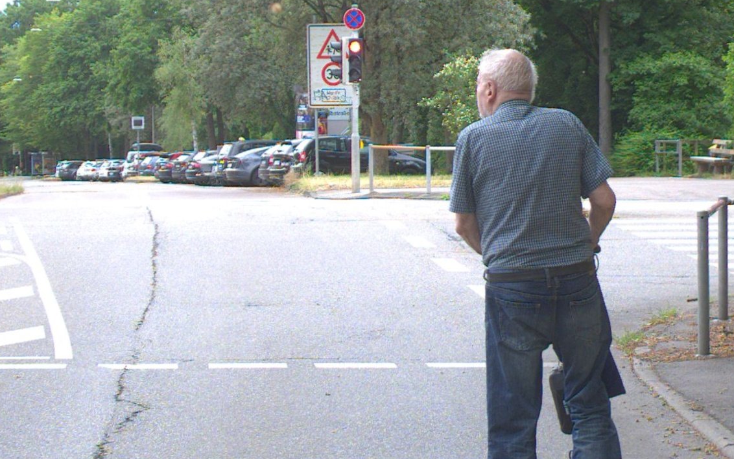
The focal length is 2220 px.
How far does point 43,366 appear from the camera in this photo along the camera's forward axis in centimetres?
1443

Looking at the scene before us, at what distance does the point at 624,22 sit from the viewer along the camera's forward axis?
2450 inches

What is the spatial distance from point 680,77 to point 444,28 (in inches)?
307

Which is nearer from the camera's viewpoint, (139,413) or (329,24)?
(139,413)

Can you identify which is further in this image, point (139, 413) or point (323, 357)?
point (323, 357)

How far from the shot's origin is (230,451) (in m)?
10.8

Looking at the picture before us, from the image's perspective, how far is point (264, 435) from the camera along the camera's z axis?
11.3m

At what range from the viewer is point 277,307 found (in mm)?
18624

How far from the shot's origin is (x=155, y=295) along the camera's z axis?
19827 mm

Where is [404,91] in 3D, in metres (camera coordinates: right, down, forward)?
(0.87, -3.23, 52.06)

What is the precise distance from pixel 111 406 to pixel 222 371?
1755mm

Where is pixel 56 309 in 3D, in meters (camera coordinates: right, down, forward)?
(-2.54, 0.65, 18.35)

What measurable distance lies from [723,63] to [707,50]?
1.16m

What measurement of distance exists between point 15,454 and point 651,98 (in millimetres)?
52309

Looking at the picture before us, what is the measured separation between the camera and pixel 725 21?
2443 inches

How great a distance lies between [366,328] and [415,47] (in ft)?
125

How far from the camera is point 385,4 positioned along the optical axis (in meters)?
51.5

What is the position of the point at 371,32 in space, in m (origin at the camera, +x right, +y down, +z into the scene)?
(0.12, -4.73, 53.49)

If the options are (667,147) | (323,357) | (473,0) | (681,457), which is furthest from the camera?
(667,147)

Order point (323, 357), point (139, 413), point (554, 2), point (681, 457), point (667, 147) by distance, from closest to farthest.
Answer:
point (681, 457)
point (139, 413)
point (323, 357)
point (667, 147)
point (554, 2)

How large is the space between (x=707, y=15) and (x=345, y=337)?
50.9 meters

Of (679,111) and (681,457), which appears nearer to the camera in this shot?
(681,457)

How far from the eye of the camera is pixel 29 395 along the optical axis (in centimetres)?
1306
